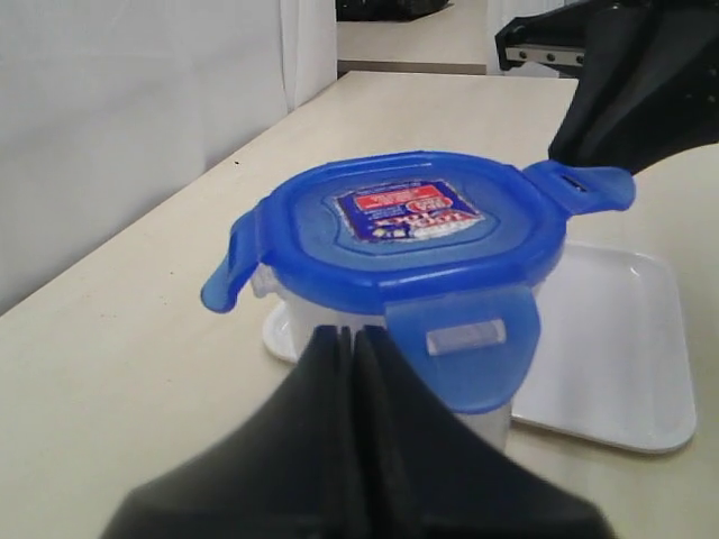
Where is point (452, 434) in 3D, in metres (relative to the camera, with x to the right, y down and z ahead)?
(0.013, 0.026, 0.075)

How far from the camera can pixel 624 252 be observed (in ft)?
1.407

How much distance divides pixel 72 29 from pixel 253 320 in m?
0.283

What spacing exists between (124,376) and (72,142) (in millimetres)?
224

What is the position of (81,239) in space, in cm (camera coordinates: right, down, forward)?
(-24.3, -0.4, 49.2)

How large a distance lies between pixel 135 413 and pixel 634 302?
0.331 m

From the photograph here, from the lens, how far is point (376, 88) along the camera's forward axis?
88.6 cm

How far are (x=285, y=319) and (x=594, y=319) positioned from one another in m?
0.209

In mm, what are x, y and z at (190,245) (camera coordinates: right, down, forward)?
(-149, 1, 494)

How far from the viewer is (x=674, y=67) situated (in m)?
0.200

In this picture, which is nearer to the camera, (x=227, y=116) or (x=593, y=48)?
(x=593, y=48)

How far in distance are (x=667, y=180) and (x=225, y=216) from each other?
1.406 feet

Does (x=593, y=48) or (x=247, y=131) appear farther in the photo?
(x=247, y=131)

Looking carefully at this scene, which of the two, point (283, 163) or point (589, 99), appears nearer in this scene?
point (589, 99)

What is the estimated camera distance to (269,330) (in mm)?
377

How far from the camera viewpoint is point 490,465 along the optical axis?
2.60 inches

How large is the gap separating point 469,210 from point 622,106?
3.81 inches

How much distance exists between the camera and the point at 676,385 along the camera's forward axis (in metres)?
0.315

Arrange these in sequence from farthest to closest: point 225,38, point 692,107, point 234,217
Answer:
point 225,38
point 234,217
point 692,107

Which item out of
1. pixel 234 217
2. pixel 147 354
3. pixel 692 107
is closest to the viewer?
pixel 692 107

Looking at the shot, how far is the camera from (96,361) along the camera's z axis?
1.217ft

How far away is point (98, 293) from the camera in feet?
1.437

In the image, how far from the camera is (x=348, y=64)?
105.1 centimetres
